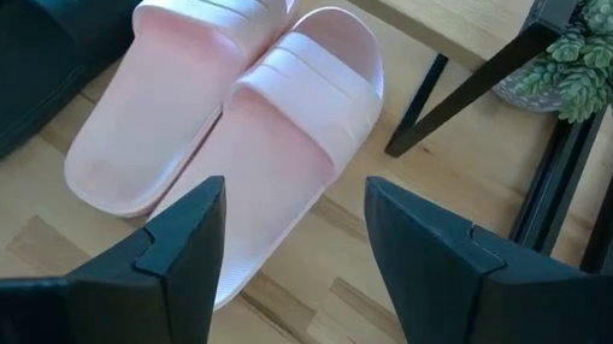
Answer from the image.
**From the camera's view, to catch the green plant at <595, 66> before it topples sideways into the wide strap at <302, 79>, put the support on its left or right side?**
Left.

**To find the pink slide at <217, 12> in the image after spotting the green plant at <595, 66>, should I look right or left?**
Left.

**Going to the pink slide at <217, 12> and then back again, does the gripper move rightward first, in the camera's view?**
No.

